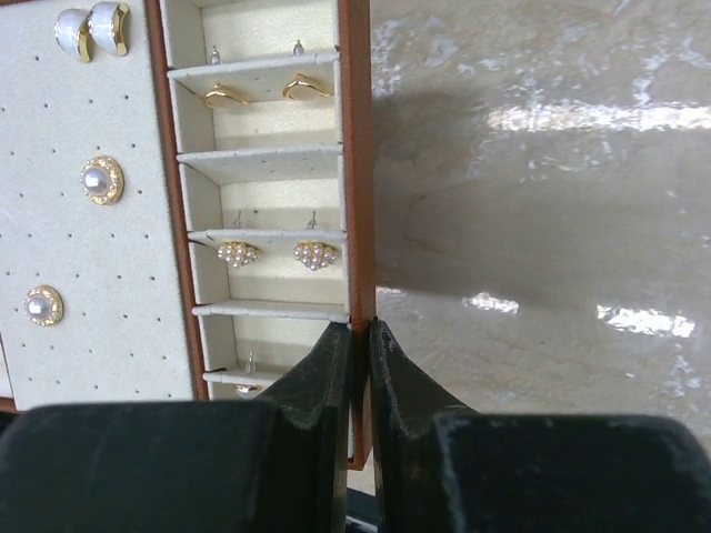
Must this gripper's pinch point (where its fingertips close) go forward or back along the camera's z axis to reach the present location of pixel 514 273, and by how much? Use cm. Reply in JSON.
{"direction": "forward", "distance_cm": 7.9}

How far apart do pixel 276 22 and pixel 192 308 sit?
0.096 meters

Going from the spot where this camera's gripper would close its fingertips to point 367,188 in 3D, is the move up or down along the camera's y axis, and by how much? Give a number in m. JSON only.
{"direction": "up", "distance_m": 0.045}

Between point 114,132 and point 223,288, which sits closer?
point 114,132

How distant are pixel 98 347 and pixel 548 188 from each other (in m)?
0.208

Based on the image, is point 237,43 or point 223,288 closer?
point 237,43

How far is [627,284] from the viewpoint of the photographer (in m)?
0.208

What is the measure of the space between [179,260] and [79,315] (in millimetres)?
51

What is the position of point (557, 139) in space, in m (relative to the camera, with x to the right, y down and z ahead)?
(0.092, -0.064, 0.208)

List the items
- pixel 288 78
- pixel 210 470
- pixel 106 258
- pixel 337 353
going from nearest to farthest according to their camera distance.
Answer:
1. pixel 210 470
2. pixel 337 353
3. pixel 288 78
4. pixel 106 258

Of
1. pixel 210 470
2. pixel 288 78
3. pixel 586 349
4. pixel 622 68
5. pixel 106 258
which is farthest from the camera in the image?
pixel 586 349

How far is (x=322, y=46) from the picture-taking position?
132mm

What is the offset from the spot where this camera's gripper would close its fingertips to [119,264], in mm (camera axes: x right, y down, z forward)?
(-83, -21, 1)

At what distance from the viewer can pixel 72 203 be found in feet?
0.490

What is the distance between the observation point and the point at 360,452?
0.129 m

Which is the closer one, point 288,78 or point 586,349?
point 288,78

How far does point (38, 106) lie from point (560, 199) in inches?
8.53

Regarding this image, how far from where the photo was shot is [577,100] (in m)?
0.201

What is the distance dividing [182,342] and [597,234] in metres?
0.190

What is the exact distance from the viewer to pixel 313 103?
142mm

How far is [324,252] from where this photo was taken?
0.142m

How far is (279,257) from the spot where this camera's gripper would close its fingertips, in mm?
38

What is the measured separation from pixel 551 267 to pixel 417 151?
9.3 centimetres

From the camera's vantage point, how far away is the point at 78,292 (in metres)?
0.158

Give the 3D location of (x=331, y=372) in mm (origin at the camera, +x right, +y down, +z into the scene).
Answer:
(-7, 21, 94)

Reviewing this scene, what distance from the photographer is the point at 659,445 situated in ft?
0.104

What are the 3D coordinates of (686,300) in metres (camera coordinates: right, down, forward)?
(0.149, 0.012, 0.200)
